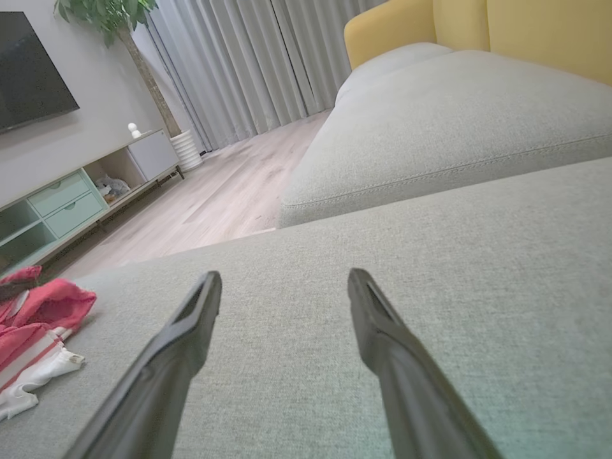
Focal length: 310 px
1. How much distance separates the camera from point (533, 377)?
12.8 centimetres.
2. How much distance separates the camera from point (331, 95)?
334.2 centimetres.
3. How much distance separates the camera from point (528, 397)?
12.1 centimetres.
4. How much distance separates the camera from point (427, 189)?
46.2 centimetres.
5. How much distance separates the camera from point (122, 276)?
40.3 centimetres.
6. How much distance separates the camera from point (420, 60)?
145.8 centimetres.
